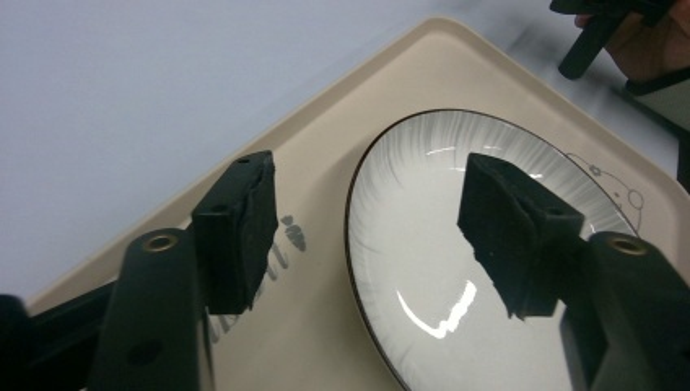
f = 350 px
Input: How far from the spot at pixel 497,369 is the plate seen at 423,245? Tell me briefly.
Output: About 71 mm apart.
Input: Tell me how far it is between the spot at pixel 83,152 and the spot at pixel 77,109. Tell me briefly.
Output: Estimated: 27 mm.
Input: Which lies at the greater depth: the spot at pixel 366,222 or the spot at pixel 334,354? Tell me briefly.
Output: My answer is the spot at pixel 366,222.
Input: Can you tell me whether the spot at pixel 174,193 or the plate seen at 423,245 is closer to the camera? Tell me briefly.
Output: The spot at pixel 174,193 is in front.
Input: Distance of the spot at pixel 394,67 from the lens? Tell me briefly.
Output: Close to 273 mm.
Input: distance camera the spot at pixel 77,109
Tell me briefly.
Output: 179 mm, roughly.
Input: Let me know the depth of the spot at pixel 497,369. Tell me briefly.
Output: Around 174 mm.
